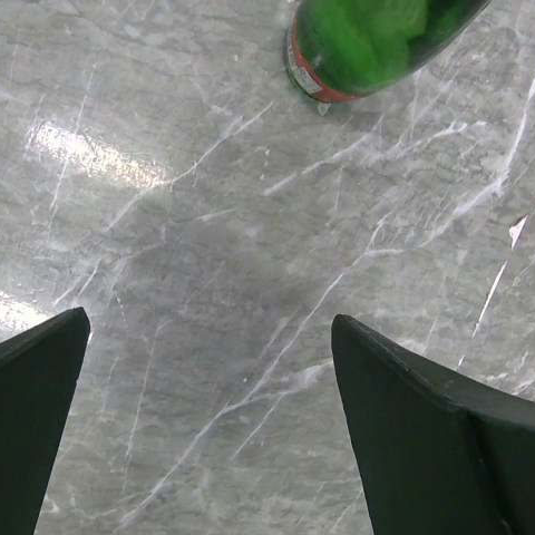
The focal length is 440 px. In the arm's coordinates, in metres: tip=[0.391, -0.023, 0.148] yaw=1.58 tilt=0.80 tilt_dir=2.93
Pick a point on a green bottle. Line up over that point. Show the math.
Green bottle: at (349, 47)
Going straight down, the gripper lands at: (171, 276)
Error right in the image ≈ 0.078 m
Error up in the image ≈ 0.117 m
Image right, in the arm's axes = (cos(yaw), sin(yaw)) = (cos(1.58), sin(1.58)) = (-0.009, 1.000)
Image up, in the arm's axes = (-sin(yaw), cos(yaw)) = (-1.000, -0.009)
Move = error right × image right + error up × image up = 0.078 × (-0.009, 1.000) + 0.117 × (-1.000, -0.009) = (-0.118, 0.077) m
Goal = tip + move = (0.391, -0.023) + (-0.118, 0.077) = (0.273, 0.054) m
Distance to move = √((-0.118)² + 0.077²) = 0.141 m
Already lined up (within 0.02 m)? 0.141 ≥ 0.02, so no
